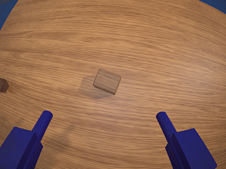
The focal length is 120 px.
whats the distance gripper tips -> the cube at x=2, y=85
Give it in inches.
roughly 11.5 inches
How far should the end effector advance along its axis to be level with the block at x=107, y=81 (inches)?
roughly 3.7 inches
